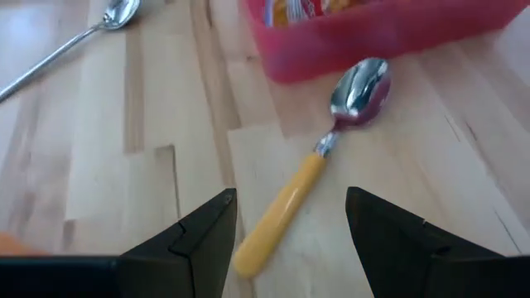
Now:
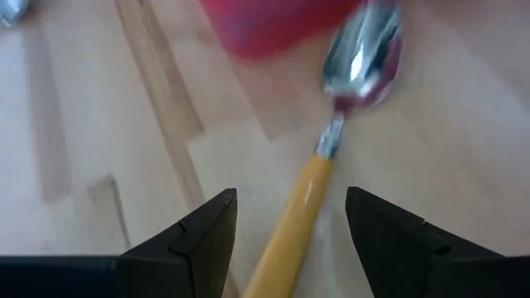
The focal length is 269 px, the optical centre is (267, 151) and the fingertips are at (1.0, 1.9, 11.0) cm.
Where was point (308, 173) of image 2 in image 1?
[307, 164]
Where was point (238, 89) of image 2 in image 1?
[270, 101]
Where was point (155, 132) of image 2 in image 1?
[207, 121]
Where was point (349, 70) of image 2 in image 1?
[347, 99]
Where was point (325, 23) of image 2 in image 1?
[339, 66]
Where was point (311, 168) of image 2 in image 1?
[310, 161]
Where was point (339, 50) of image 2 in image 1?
[344, 85]
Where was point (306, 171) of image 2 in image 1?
[305, 163]
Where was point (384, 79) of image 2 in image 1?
[370, 108]
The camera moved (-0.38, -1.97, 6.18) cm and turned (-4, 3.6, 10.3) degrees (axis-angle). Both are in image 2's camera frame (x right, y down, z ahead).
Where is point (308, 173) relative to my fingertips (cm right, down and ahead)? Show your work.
In image 1: (307, 164)
Lens distortion: small
With the camera's turn undone = (307, 164) rotated by (4, -3.6, -10.3) degrees = (290, 139)
Disparity in y = 139 − 173 = -34 px
Pixels from centre = 139 − 151 = -12 px
Depth = (focal length × move down − pixels from centre × move ahead) ÷ disparity = (269 × (-1.97) − (-12) × 6.18) ÷ (-34) = (-529.93 − (-74.16)) ÷ (-34) = -455.77 ÷ (-34) = 13.4 cm
Right of the camera = (x − centre x) × depth ÷ focal length = (308 − 267) × 13.4 ÷ 269 = 2.0 cm
Down from the camera = (y − centre y) × depth ÷ focal length = (173 − 151) × 13.4 ÷ 269 = 1.1 cm
From the fingertips = (right, down, depth) − fingertips = (2.0, 1.1, 13.4) − (1.0, 1.9, 11.0) = (1.0, -0.8, 2.4) cm
Would closing now pinch that exact spot? no
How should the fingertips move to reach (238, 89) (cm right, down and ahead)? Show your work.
In image 1: (270, 101)
Lens distortion: small
With the camera's turn undone = (270, 101) rotated by (4, -3.6, -10.3) degrees = (242, 83)
Disparity in y = 83 − 89 = -6 px, too small to triangulate
Depth ≈ 16.7 cm
Right of the camera = (x − centre x) × depth ÷ focal length = (238 − 267) × 16.7 ÷ 269 = -1.8 cm
Down from the camera = (y − centre y) × depth ÷ focal length = (89 − 151) × 16.7 ÷ 269 = -3.8 cm
From the fingertips = (right, down, depth) − fingertips = (-1.8, -3.8, 16.7) − (1.0, 1.9, 11.0) = (-2.8, -5.7, 5.7) cm
Would closing now pinch that exact spot? no
